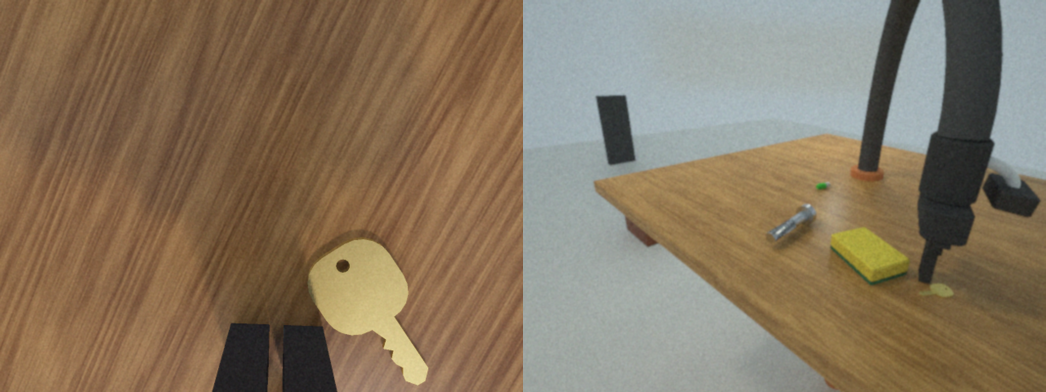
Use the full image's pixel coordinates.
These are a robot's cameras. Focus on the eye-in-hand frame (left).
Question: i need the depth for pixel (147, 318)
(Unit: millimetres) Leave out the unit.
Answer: 140

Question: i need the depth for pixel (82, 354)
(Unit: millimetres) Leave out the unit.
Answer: 143

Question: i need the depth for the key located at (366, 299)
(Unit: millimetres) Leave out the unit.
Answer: 131

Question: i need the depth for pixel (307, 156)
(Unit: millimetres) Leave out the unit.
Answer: 129

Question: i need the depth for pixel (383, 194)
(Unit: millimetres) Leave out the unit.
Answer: 129

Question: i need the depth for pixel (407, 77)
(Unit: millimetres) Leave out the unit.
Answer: 125

